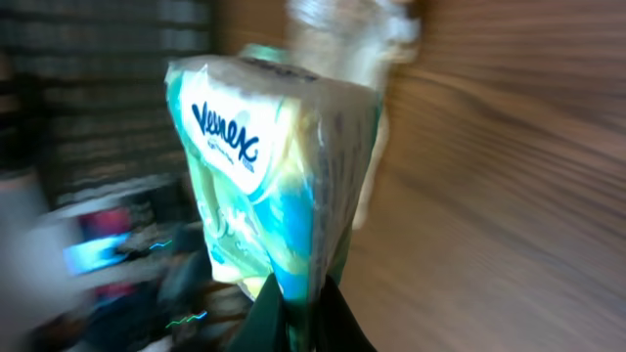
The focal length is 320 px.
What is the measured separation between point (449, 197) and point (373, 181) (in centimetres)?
7.2

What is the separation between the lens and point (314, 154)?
0.069 m

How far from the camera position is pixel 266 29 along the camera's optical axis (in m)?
0.388

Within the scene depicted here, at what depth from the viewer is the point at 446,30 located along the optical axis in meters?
0.196

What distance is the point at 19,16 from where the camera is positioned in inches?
13.16

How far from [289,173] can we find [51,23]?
43.7 centimetres

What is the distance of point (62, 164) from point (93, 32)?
0.588 feet

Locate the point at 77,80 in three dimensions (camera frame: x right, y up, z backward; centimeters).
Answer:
(-29.1, 11.8, -39.4)

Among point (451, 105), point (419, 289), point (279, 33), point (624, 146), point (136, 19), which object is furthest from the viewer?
point (136, 19)

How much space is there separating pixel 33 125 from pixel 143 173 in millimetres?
148

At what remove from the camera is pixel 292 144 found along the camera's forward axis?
68mm

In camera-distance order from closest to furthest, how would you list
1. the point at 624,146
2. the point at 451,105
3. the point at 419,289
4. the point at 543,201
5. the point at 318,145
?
the point at 318,145, the point at 624,146, the point at 543,201, the point at 451,105, the point at 419,289

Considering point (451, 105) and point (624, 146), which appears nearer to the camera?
point (624, 146)

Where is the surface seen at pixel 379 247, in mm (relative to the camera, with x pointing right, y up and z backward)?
(61, -65, -281)

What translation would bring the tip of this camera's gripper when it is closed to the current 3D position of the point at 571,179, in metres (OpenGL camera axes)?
(0.129, 0.033, -0.059)

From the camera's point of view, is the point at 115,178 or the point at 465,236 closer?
the point at 465,236

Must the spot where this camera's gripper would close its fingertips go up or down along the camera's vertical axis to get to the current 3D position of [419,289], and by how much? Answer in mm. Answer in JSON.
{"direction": "down", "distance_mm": 56}

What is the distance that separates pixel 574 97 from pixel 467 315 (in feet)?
0.492

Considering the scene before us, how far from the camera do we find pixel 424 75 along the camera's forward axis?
21.4 centimetres

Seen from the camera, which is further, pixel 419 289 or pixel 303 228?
pixel 419 289

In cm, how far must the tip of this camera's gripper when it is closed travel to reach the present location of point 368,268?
21.7

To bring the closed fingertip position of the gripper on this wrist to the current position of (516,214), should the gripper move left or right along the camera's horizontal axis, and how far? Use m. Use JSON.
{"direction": "right", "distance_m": 0.117}

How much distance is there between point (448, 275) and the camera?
0.224 m

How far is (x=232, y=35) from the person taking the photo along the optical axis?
1.572 ft

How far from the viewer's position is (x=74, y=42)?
375 mm

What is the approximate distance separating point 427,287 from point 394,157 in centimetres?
10.3

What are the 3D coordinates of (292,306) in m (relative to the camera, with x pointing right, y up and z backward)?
(-0.004, -0.032, -0.077)
